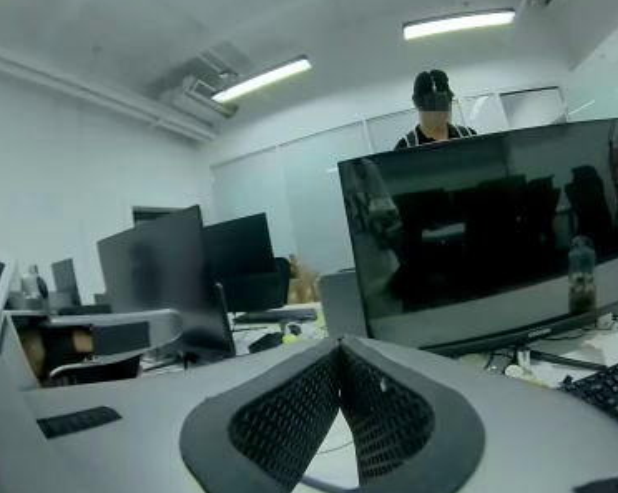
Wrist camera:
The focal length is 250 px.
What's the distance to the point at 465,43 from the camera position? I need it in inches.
89.0
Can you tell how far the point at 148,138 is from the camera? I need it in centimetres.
306.8
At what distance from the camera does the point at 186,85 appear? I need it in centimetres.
273.3
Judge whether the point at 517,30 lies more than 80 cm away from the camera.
Yes
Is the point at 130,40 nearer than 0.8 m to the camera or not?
No
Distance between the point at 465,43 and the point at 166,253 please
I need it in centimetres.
391.2
